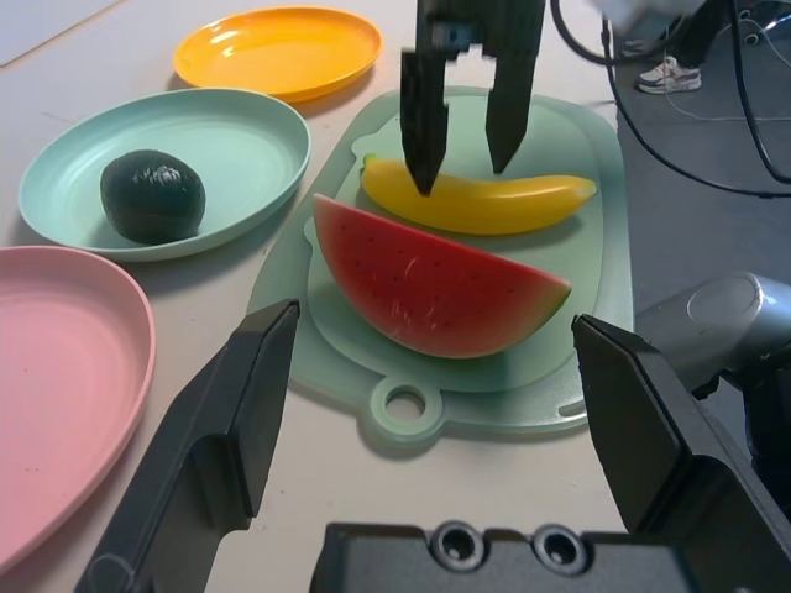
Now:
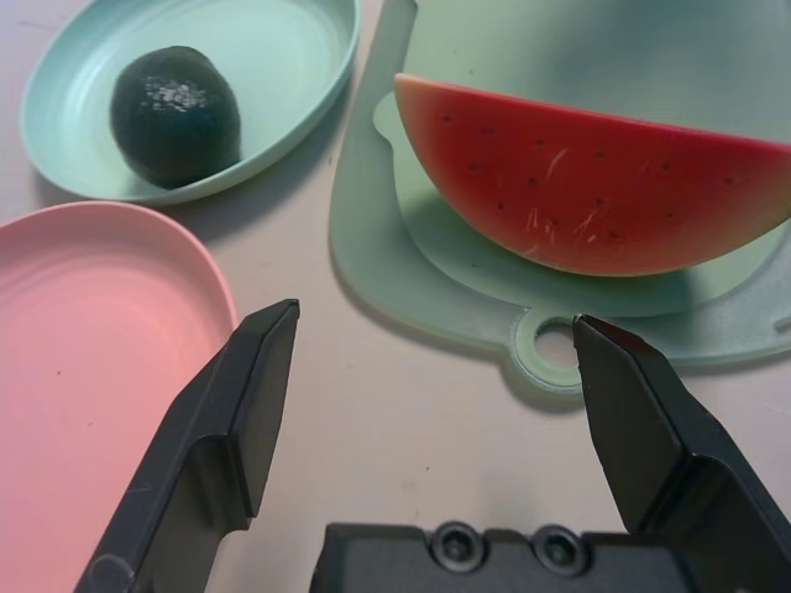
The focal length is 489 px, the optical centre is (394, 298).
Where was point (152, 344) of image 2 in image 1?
[76, 367]
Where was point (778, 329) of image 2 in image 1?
[561, 413]
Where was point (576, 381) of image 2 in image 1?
[412, 433]
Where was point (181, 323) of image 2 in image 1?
[107, 354]
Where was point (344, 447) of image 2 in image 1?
hidden
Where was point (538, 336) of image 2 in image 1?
[390, 399]
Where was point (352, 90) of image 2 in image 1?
[294, 206]
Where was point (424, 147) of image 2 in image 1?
[327, 246]
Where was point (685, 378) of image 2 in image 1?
[494, 442]
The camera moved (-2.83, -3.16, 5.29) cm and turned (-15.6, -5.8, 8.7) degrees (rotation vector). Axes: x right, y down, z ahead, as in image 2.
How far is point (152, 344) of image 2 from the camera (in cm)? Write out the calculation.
Same point in image 1: (76, 367)
Lens distortion: small
Without the rotation = (76, 367) rotated by (15.6, 5.8, -8.7) degrees = (149, 274)
Parallax in y = 274 - 344 = -70 px
Pixels from centre = 274 - 298 = -24 px
Depth = (focal length * move down - pixels from centre * move ahead) / parallax = (489 * (-3.16) - (-24) * 5.29) / (-70) = (-1545.24 - (-126.96)) / (-70) = -1418.28 / (-70) = 20.3 cm
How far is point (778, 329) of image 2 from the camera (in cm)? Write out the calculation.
Same point in image 1: (561, 413)
Lens distortion: small
Without the rotation = (561, 413) rotated by (15.6, 5.8, -8.7) degrees = (620, 249)
Parallax in x = 620 - 778 = -158 px
Pixels from centre = 620 - 394 = 226 px
Depth = (focal length * move right - pixels from centre * move ahead) / parallax = (489 * (-2.83) - 226 * 5.29) / (-158) = (-1383.87 - 1195.54) / (-158) = -2579.41 / (-158) = 16.3 cm
